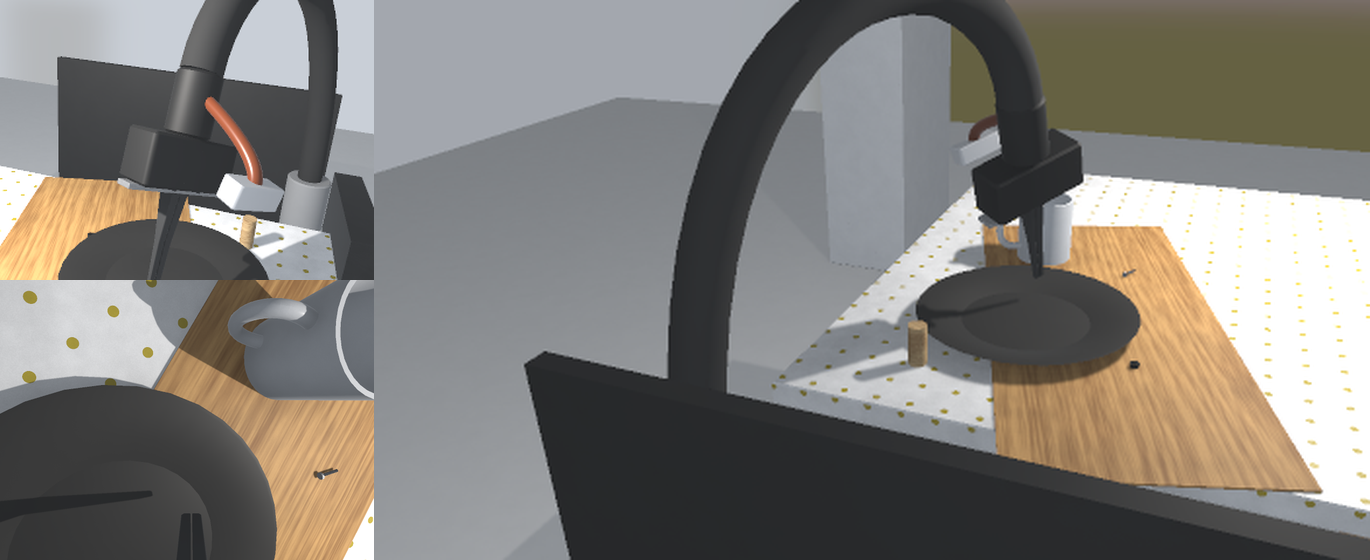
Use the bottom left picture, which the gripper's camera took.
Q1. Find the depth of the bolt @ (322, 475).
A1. about 22.0cm

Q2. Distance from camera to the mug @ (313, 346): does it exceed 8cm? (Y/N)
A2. Y

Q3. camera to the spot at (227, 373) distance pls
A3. about 18.9cm

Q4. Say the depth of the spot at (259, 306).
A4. about 11.9cm

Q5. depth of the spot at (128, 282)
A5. about 16.4cm

